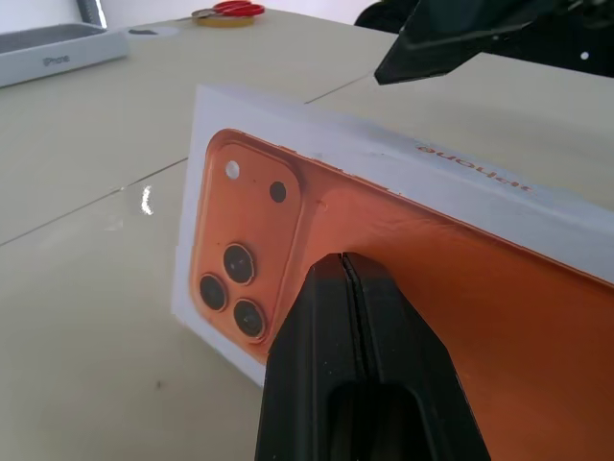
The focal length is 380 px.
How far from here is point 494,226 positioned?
8.6 cm

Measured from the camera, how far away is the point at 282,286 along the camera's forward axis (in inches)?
4.88

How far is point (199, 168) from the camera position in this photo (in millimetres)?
134

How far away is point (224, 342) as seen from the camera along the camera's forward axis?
0.478ft

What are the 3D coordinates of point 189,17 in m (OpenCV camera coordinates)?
(-0.211, -0.384, 0.675)

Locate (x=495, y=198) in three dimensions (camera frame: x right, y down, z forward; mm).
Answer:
(42, -7, 85)

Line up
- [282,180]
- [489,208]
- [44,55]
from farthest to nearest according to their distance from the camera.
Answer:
[44,55] > [282,180] > [489,208]

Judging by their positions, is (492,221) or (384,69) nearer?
(492,221)

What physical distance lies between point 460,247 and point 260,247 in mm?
63

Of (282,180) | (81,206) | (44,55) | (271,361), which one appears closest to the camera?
(271,361)

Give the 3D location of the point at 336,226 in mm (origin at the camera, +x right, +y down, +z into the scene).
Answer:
(8, -2, 110)

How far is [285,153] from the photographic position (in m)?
0.114

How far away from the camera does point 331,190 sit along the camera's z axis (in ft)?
0.355

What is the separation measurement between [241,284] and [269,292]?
12 mm

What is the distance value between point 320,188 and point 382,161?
2.1 centimetres

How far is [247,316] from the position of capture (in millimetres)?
136

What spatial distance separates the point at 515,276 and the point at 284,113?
0.248ft

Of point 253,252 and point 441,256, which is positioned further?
point 253,252

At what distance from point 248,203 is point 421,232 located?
0.057 metres

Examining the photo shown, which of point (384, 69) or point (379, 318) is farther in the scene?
point (384, 69)

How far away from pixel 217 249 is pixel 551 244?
101 mm

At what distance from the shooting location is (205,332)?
0.494ft

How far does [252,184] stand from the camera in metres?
0.123
